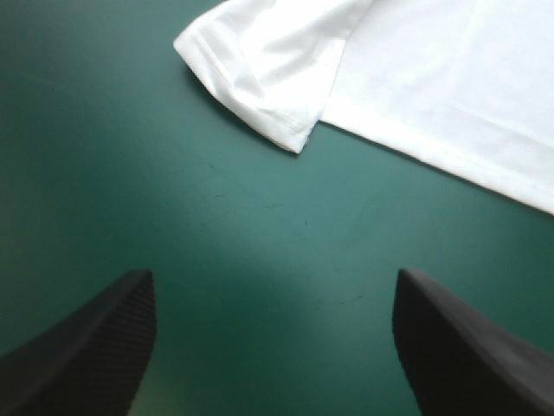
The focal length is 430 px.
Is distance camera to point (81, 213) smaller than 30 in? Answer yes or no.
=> Yes.
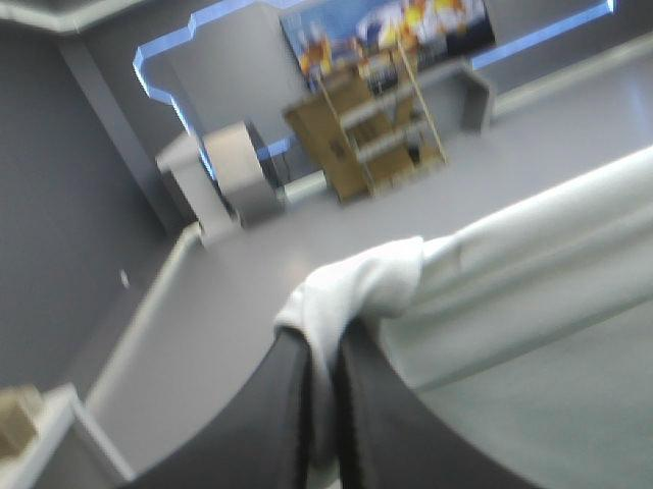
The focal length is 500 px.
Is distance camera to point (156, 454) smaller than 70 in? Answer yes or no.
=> No.
